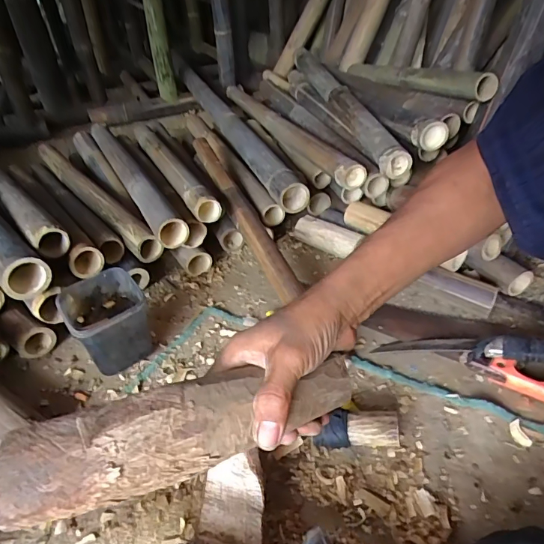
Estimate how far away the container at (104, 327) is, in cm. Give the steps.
Edge pixels: (86, 278), (130, 367)
Real size ≈ 15.8 cm
Size in pixels = √((130 − 86)² + (367 − 278)²) = 99 px
Focal length ≈ 430 px
Depth = focal length × real size ÷ size in pixels = 430 × 15.8 ÷ 99 = 68.6 cm
